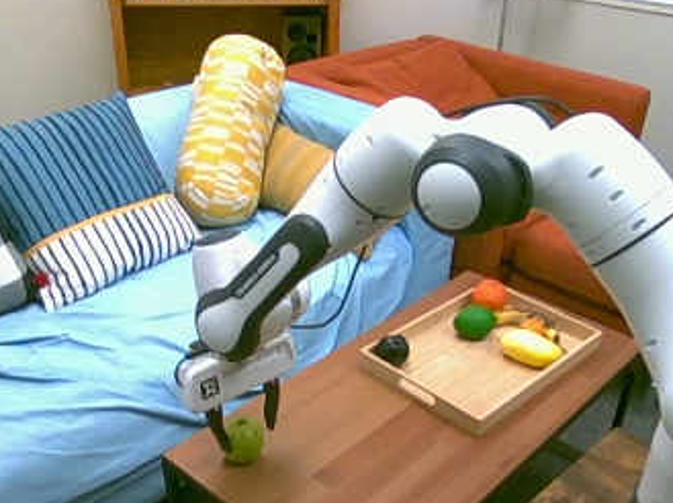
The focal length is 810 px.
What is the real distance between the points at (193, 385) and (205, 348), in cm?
5.8
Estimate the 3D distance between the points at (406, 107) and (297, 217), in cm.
17.7
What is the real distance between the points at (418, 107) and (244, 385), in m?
0.537
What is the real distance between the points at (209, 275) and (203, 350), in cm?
12.3
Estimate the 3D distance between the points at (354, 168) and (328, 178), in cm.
4.2
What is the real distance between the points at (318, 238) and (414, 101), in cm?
18.6
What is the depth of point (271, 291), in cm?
100.2
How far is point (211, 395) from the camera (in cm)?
122.3
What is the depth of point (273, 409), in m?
1.323
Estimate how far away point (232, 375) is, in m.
1.236
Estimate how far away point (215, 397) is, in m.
1.229
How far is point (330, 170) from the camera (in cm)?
95.2
